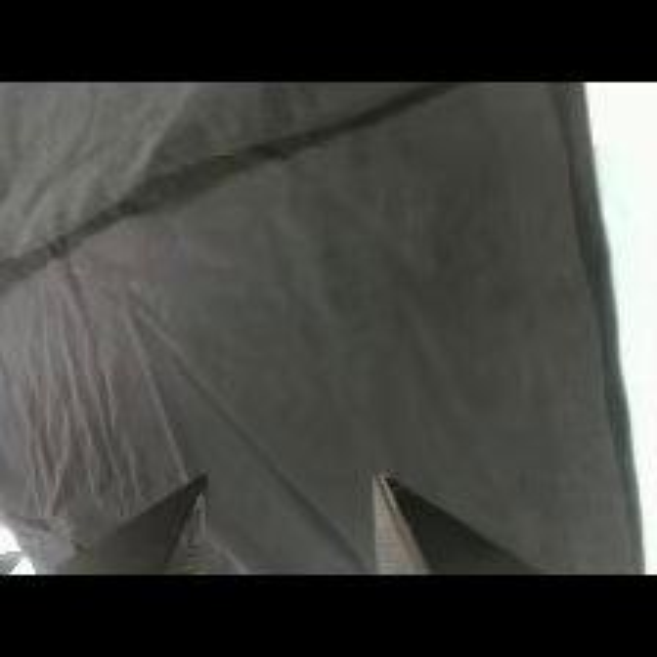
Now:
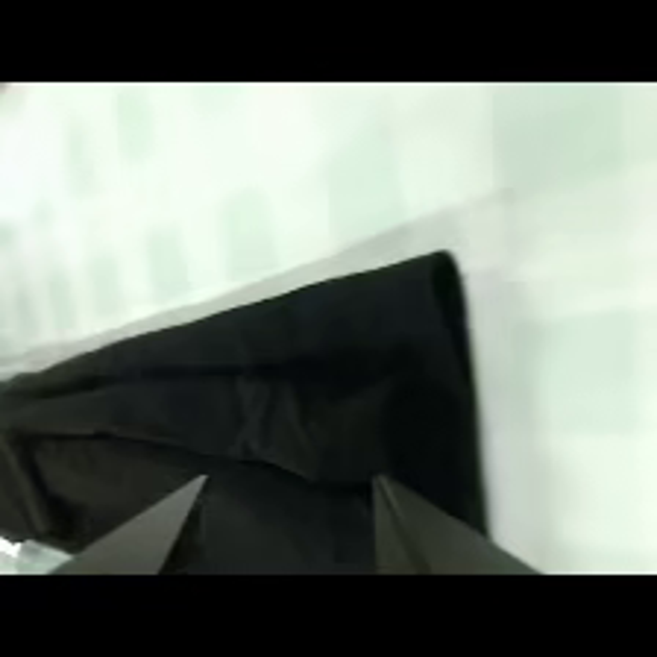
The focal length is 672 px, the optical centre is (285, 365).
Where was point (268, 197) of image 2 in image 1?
out of view
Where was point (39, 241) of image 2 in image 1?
out of view
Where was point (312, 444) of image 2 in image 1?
out of view
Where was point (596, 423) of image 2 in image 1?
out of view
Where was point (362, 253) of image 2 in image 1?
out of view
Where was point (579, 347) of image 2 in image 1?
out of view
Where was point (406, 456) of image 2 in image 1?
out of view
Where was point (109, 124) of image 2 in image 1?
out of view
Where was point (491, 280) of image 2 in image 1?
out of view
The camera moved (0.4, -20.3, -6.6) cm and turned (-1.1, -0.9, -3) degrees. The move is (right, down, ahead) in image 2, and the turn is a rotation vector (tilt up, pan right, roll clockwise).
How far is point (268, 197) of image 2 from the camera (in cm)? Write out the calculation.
In image 1: out of view, so can't triangulate
Depth ≈ 30.5 cm
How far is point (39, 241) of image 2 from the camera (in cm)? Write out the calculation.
In image 1: out of view, so can't triangulate
Depth ≈ 50.6 cm
